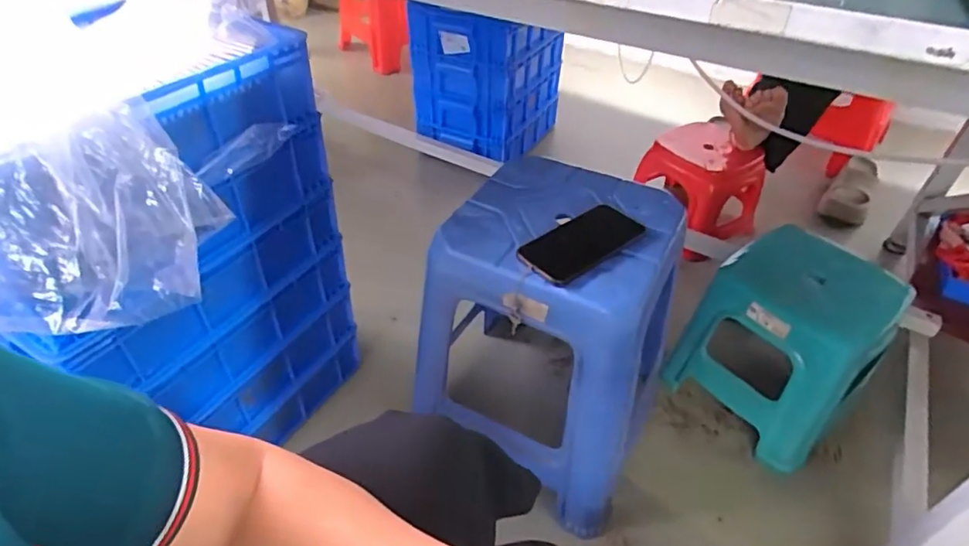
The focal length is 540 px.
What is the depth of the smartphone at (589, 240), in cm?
68.1
